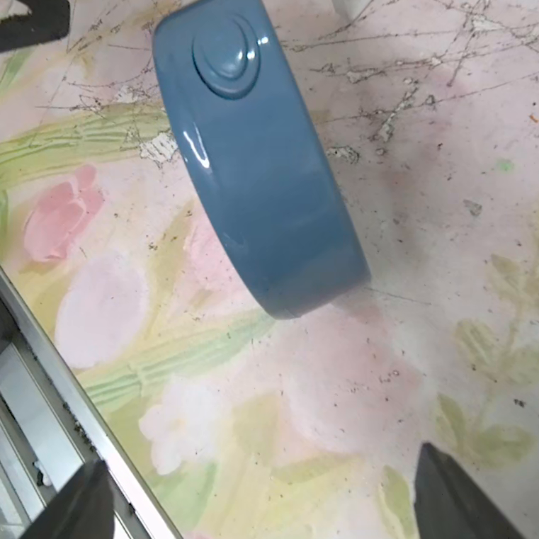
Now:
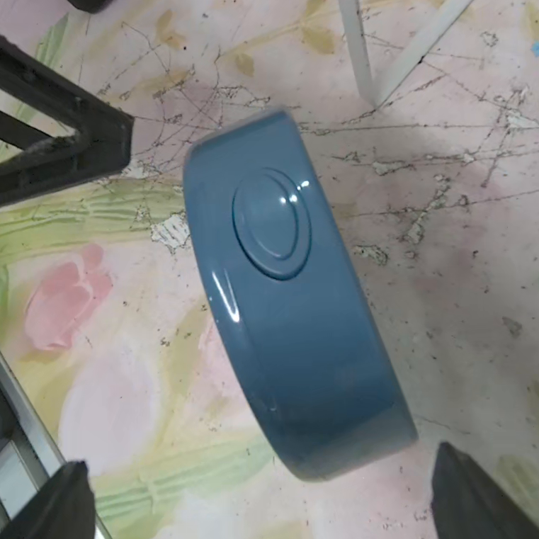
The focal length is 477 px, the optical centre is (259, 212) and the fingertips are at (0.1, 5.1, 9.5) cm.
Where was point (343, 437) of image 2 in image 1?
[304, 270]
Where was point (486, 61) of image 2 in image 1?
out of view
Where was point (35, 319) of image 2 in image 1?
[32, 235]
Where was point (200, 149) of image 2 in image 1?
[169, 18]
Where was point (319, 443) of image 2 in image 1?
[283, 274]
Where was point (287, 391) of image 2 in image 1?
[249, 222]
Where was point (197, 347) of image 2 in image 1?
[183, 248]
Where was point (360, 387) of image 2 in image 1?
[316, 222]
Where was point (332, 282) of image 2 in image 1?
[283, 109]
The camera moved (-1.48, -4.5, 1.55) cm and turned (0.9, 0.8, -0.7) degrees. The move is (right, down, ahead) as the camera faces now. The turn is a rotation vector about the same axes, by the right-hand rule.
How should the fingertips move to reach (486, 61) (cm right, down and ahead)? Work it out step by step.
Same point in image 1: out of view, so can't triangulate
Estimated depth ≈ 25.7 cm
Right of the camera ≈ 12.2 cm
Down from the camera ≈ -7.6 cm
From the fingertips = (right, down, depth) - fingertips = (12.2, -7.6, 25.7) - (0.1, 5.1, 9.5) = (12.1, -12.7, 16.2) cm
Between the fingers? no
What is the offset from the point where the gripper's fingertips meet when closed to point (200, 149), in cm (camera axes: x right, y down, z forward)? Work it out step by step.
Same point in image 1: (169, 18)
Lens distortion: small, but non-square pixels can throw off triangulation
Estimated depth ≈ 15.6 cm
Right of the camera ≈ -2.0 cm
Down from the camera ≈ -1.9 cm
From the fingertips = (right, down, depth) - fingertips = (-2.0, -1.9, 15.6) - (0.1, 5.1, 9.5) = (-2.1, -7.0, 6.1) cm
Between the fingers? no
